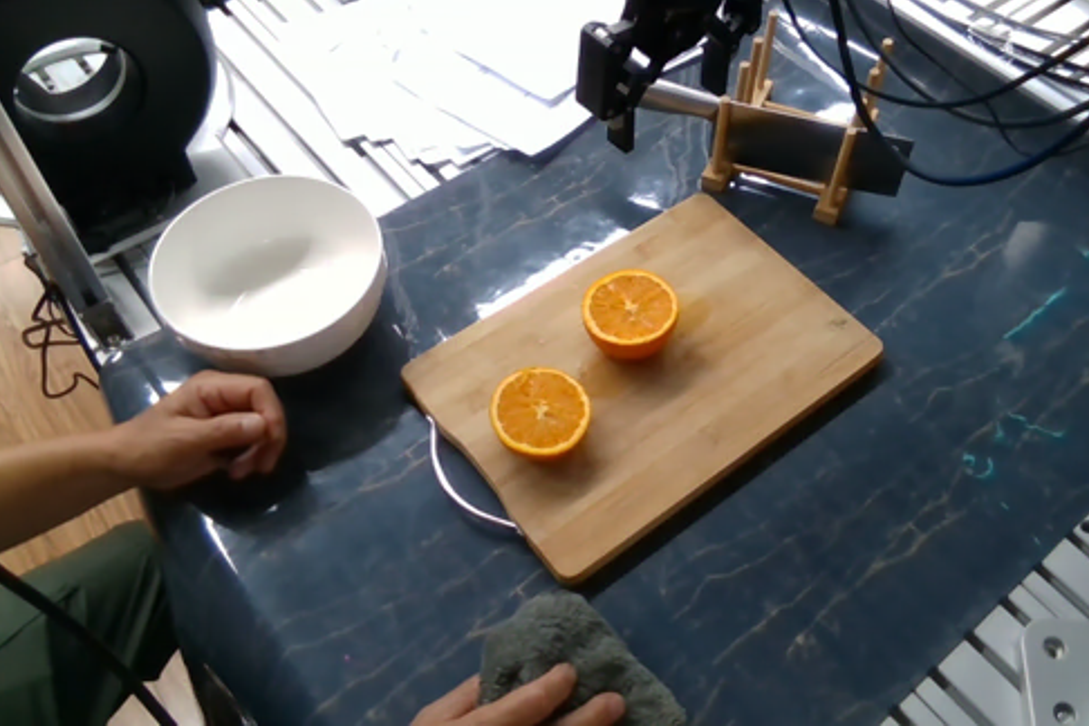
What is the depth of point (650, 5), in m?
0.647
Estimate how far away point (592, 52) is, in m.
0.655
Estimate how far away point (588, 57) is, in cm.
66.0
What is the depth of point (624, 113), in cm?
70.2
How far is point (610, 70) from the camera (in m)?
0.655
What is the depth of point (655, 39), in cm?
66.9
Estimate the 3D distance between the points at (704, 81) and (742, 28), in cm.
5.2
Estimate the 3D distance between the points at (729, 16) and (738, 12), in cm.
0.7
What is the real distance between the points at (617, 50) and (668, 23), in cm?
4.4
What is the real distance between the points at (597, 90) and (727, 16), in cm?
12.8
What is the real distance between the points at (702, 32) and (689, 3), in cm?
6.4
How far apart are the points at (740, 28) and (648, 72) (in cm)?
9.8
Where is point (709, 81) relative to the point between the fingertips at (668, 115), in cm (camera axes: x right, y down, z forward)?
3.0, -2.8, 1.5
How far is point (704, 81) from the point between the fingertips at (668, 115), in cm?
4.4
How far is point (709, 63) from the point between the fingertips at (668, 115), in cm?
4.8
